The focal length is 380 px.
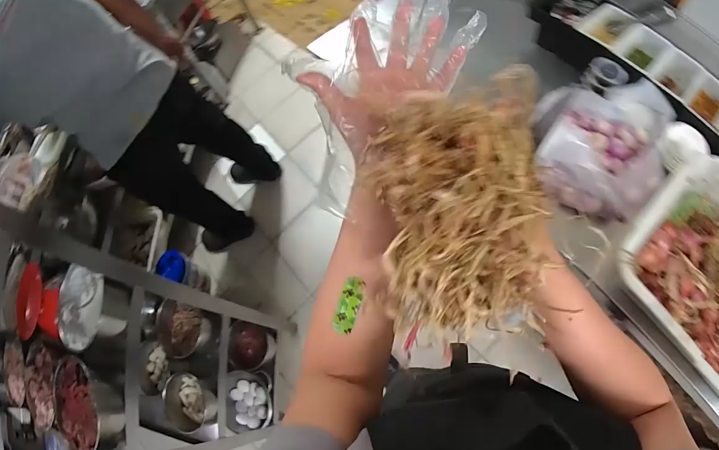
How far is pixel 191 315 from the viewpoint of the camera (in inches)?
35.93

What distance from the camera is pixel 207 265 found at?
156.8 centimetres

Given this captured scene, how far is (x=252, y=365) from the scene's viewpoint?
3.837 ft

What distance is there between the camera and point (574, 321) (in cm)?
26.2

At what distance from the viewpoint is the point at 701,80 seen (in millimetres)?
418

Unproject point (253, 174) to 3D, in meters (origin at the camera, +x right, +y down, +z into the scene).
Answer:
(-0.466, -0.223, 1.605)

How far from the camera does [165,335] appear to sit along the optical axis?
0.87m

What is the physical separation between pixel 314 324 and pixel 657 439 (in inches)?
13.00

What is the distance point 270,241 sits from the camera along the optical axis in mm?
1538

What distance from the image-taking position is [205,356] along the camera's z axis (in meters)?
0.93

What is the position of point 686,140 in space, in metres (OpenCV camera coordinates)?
(0.475, -0.151, 0.404)

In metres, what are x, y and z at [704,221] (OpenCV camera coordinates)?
(0.472, -0.023, 0.366)

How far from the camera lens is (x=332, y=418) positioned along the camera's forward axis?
10.91 inches
